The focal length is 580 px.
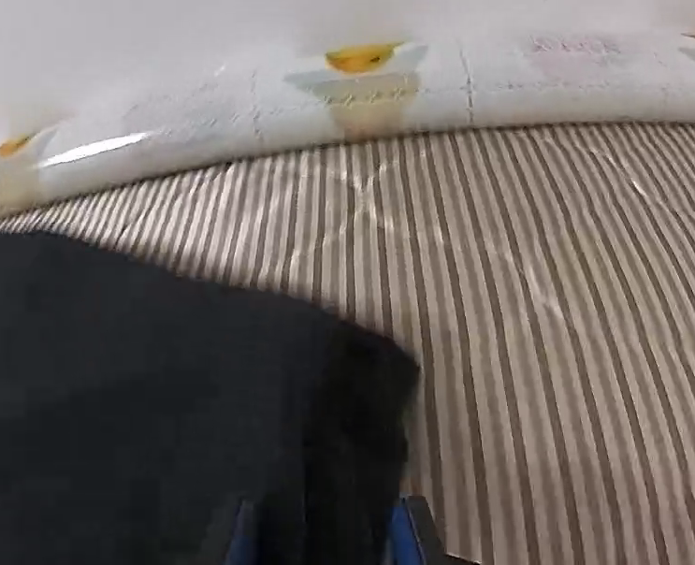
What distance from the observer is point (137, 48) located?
35.9 cm

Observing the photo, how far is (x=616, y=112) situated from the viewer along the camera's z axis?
0.335 metres

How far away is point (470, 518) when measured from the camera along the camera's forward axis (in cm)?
18.7

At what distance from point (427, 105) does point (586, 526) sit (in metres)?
0.255

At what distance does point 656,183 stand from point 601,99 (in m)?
0.073

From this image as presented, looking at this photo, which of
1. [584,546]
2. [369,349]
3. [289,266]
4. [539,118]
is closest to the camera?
[584,546]

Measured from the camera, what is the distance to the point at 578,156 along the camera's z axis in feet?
1.047

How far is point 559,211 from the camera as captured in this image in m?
0.286

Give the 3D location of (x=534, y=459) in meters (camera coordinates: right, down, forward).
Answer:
(0.069, 0.063, 0.198)

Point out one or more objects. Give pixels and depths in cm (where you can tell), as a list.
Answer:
- garment (84,441)
- striped mattress (682,383): 20.6 cm

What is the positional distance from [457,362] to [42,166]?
0.306 metres

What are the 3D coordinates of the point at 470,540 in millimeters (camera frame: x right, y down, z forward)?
(43, 87, 181)

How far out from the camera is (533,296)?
0.827 feet

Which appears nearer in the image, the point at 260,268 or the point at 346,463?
the point at 346,463

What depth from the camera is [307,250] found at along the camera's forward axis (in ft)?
0.969

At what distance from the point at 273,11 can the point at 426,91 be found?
11.4cm

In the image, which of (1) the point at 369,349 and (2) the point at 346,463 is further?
(1) the point at 369,349

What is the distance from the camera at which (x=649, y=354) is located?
219mm
